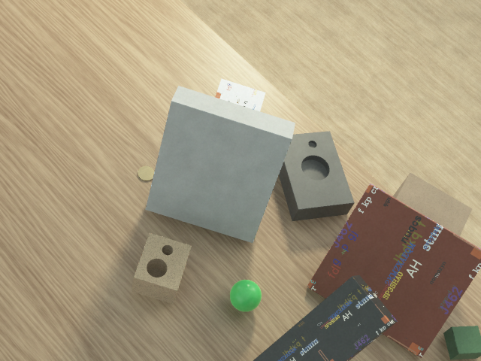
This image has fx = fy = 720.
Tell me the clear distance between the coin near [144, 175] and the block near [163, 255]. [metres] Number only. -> 0.10
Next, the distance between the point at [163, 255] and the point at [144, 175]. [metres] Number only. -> 0.15
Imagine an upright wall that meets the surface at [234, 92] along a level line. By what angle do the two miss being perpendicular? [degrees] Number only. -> 0
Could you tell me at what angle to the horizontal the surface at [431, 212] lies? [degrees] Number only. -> 0
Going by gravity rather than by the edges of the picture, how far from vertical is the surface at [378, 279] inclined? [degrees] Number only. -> 48
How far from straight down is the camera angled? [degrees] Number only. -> 33
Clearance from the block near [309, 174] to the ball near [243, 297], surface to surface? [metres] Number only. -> 0.12
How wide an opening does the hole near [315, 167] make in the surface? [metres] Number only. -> 0.04
